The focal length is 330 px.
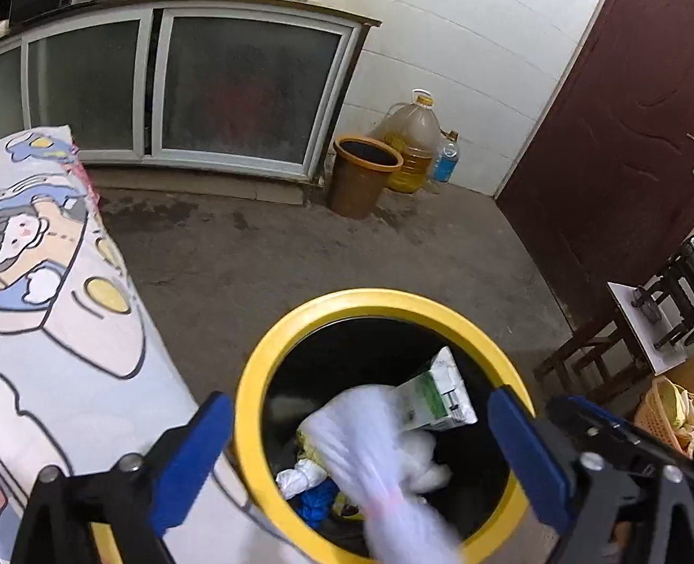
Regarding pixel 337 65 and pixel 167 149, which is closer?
pixel 337 65

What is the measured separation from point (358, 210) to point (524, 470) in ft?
4.087

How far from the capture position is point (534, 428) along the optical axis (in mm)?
79

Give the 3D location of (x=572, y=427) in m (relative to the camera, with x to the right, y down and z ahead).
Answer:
(0.137, 0.086, 0.153)

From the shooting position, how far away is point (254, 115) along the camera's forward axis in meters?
0.986

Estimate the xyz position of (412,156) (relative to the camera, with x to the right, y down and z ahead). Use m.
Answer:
(0.305, -0.600, 1.477)

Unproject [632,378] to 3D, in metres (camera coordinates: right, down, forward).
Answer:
(0.780, 0.252, 0.628)

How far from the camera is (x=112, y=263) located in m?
0.267

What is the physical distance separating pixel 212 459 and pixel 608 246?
155.4cm

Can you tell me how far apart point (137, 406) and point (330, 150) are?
121.5cm

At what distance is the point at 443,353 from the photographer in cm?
33.7

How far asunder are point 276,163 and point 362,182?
32.1cm

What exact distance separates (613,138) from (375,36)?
3.884 ft

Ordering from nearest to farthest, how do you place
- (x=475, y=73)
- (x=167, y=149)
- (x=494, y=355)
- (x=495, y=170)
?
1. (x=494, y=355)
2. (x=167, y=149)
3. (x=475, y=73)
4. (x=495, y=170)

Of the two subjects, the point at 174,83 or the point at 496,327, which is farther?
the point at 496,327

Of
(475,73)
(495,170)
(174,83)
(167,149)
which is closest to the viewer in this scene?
(174,83)

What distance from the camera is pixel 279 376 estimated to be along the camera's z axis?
0.284m

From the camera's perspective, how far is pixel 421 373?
0.345 metres

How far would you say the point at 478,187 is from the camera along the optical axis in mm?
1876

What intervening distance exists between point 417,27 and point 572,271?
1.350 meters

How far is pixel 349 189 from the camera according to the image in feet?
3.959

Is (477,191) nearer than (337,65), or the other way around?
(337,65)

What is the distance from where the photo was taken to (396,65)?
4.368 ft
